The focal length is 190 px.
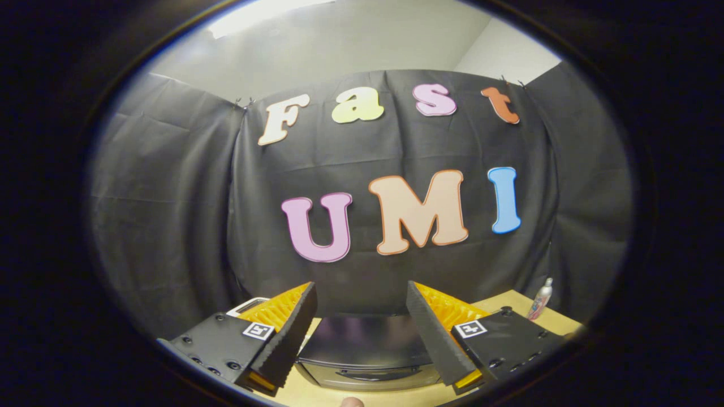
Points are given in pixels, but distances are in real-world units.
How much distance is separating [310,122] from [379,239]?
2.107 ft

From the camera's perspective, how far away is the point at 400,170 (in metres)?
0.663

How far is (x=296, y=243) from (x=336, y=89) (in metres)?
0.836

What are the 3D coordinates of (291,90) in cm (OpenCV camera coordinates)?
(-40.1, -74.5, 73.4)

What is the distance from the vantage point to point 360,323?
39.2cm

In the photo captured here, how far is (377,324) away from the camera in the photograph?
15.01 inches

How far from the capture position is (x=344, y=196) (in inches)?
26.52

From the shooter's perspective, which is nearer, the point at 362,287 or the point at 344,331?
the point at 344,331

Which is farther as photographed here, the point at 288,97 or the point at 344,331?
the point at 288,97

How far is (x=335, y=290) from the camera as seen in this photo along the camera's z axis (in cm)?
67.8

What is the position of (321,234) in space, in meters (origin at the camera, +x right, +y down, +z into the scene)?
(-0.168, 0.101, 0.685)

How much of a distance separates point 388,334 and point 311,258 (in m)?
0.457

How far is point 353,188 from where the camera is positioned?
2.218 ft

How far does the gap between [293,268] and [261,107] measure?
0.974m

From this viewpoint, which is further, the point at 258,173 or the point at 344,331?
the point at 258,173

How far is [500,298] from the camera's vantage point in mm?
582

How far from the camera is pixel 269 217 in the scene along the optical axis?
0.705m

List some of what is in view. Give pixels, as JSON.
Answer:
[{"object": "door handle", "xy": [367, 376]}, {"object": "toaster oven", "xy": [365, 350]}, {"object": "small bottle", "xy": [540, 299]}, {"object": "wooden table", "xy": [511, 301]}]
